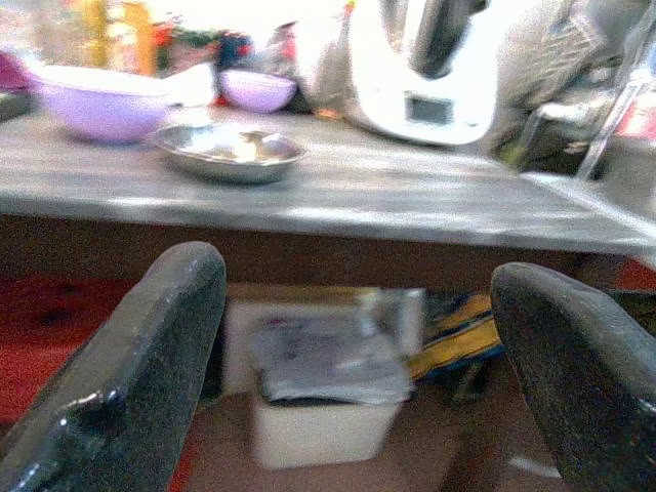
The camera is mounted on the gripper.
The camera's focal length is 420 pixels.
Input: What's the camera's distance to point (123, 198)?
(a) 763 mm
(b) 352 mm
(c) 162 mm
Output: b
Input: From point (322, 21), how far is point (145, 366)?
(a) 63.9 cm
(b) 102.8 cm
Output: b
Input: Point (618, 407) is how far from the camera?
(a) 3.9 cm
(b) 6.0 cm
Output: b
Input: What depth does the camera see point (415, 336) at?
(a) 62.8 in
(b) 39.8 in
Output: b
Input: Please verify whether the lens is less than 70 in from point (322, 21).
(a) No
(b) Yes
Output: b
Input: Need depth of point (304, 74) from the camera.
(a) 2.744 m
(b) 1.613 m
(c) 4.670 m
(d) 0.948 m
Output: d
